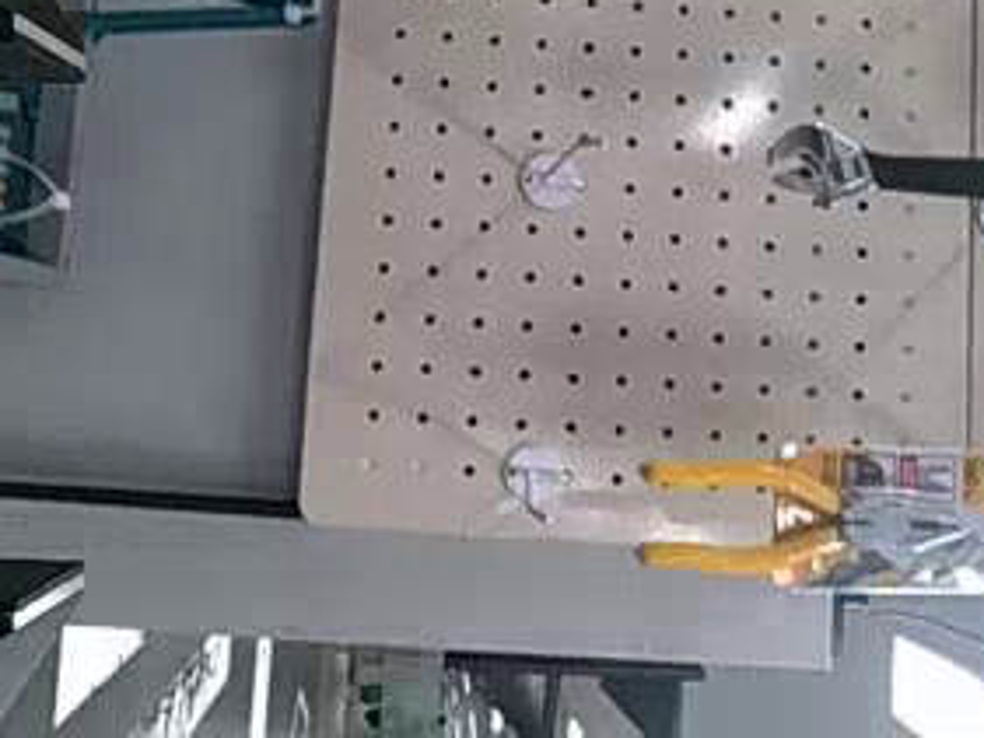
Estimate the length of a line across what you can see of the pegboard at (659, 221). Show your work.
Actual size ≈ 39.5 cm
Edge pixels: (323, 204), (967, 237)
Size in the image = √((967 − 323)² + (237 − 204)²) = 645 px
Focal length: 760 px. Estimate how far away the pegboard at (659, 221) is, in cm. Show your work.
Distance from the camera = focal length × actual size / size in the image = 760 × 39.5 / 645 = 46.5 cm
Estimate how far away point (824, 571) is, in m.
0.366
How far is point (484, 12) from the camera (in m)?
0.465
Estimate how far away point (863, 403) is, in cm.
45.4
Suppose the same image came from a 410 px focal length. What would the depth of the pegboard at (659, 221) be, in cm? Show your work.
Distance from the camera = focal length × actual size / size in the image = 410 × 39.5 / 645 = 25.1 cm
